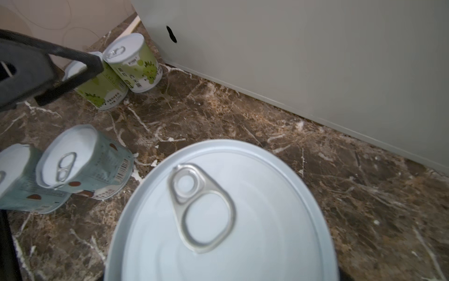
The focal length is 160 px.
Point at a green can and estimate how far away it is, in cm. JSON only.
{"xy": [130, 57], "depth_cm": 25.3}
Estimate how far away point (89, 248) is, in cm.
18.9
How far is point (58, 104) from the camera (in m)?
0.345
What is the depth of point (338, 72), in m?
0.140
